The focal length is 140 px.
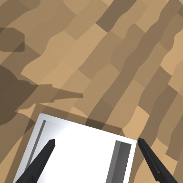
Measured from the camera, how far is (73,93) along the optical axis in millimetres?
263

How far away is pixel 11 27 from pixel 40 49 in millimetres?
60

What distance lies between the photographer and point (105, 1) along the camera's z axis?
0.31m

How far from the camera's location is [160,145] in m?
0.28

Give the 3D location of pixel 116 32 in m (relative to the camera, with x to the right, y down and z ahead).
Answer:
(0.055, -0.126, 0.302)

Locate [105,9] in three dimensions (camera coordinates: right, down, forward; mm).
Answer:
(32, -175, 306)

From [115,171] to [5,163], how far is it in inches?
6.84

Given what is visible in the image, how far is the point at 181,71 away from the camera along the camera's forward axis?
32.0 cm

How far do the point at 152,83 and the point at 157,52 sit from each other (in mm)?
75

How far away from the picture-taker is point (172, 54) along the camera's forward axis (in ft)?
1.06

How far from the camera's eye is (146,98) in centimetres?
29.0

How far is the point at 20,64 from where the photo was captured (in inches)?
9.98

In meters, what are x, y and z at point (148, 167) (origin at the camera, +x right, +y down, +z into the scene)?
(0.109, 0.147, 0.267)

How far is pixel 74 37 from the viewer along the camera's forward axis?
281 millimetres

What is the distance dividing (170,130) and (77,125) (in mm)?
203

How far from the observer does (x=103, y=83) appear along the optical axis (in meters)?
0.28

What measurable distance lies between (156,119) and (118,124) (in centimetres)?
8.4
